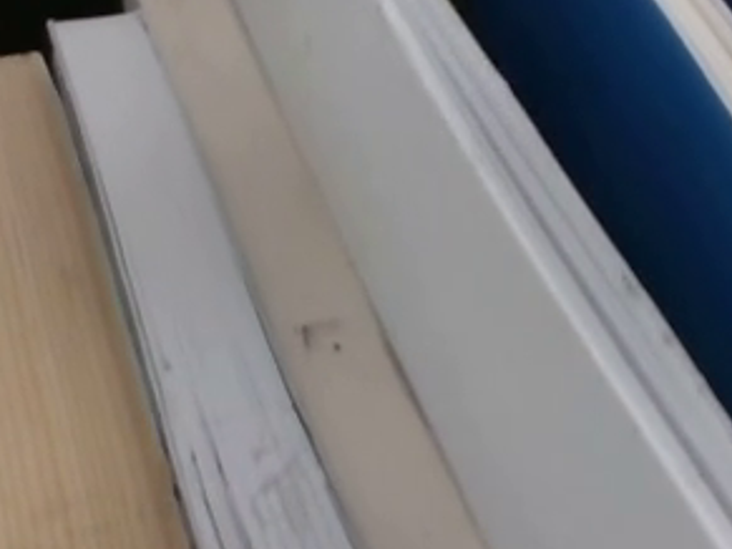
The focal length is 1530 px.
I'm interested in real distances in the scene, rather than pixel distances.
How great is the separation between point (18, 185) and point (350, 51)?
5.7 cm

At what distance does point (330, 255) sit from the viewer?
0.212 m

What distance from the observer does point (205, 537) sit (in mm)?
171

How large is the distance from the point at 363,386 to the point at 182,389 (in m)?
0.023

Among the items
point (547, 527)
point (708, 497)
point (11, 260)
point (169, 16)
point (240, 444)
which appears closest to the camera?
point (708, 497)

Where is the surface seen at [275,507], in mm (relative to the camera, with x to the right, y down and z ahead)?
(-10, 27, 176)

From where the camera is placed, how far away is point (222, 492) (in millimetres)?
177

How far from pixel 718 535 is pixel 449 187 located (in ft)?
0.189

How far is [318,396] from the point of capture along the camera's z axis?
0.191m

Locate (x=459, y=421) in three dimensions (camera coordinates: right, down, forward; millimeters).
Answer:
(11, 17, 179)

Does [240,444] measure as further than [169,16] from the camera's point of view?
No

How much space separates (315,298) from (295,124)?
1.39 inches

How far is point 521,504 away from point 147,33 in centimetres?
12.1

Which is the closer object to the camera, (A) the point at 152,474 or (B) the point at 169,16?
(A) the point at 152,474

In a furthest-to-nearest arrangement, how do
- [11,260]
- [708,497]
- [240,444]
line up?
[11,260] > [240,444] > [708,497]

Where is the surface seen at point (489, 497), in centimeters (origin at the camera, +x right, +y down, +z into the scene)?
(1.4, 2.5, 17.2)

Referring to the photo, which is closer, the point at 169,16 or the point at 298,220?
the point at 298,220

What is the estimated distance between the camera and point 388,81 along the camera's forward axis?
0.600 feet

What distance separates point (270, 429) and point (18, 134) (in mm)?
73

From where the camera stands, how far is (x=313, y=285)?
0.680 ft

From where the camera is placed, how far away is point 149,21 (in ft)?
0.825

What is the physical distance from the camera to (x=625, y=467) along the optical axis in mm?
138

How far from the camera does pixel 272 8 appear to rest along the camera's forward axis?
231 millimetres
